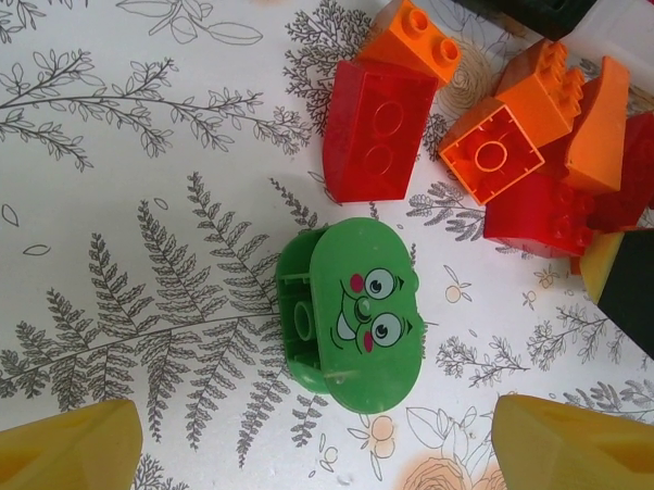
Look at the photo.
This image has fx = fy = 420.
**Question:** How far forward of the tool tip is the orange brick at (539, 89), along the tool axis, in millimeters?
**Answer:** 123 millimeters

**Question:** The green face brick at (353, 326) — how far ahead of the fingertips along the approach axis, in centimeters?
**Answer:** 4.2 centimeters

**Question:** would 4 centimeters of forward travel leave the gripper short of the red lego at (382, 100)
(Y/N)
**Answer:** Y

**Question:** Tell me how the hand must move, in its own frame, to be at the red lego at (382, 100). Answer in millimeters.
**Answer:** right: 23 millimeters / up: 58 millimeters / forward: 88 millimeters

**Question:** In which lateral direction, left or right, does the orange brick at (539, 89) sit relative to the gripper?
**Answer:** right

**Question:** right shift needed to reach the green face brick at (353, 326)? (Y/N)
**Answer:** Y

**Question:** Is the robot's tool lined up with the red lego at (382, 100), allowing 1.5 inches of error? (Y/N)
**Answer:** N

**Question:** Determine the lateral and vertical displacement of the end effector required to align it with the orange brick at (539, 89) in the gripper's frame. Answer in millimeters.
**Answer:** right: 95 millimeters / up: 60 millimeters

